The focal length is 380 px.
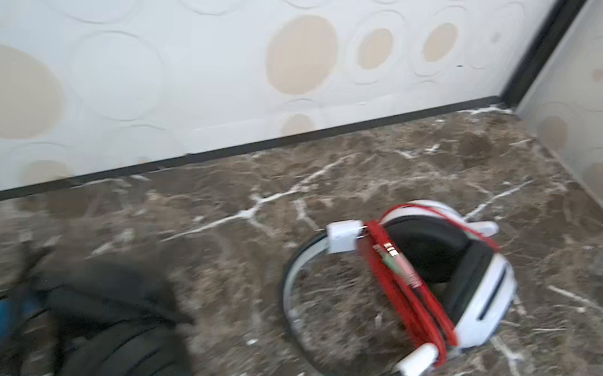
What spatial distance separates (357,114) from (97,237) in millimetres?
404

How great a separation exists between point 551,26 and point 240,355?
0.661 m

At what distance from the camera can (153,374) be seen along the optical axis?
0.262 metres

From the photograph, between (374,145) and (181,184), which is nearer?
(181,184)

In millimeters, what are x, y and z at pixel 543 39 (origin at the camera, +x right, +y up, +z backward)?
(401, 228, -637)

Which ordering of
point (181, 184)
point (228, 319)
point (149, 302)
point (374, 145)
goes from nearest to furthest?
1. point (149, 302)
2. point (228, 319)
3. point (181, 184)
4. point (374, 145)

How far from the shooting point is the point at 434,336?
329mm

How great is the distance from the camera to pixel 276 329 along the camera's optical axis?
379mm

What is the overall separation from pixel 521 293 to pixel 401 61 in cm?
34.6

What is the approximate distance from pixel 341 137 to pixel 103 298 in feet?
1.254

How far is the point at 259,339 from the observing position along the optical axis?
0.371 meters

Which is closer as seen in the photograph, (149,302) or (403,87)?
(149,302)

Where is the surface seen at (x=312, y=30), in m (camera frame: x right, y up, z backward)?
(0.015, 0.182, -0.493)

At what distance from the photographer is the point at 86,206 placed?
447 millimetres

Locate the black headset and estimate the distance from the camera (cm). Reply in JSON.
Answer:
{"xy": [117, 364], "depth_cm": 25.4}

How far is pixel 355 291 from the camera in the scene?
41.5 centimetres

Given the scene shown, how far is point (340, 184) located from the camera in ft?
1.681

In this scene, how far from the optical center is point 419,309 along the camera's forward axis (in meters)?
0.341
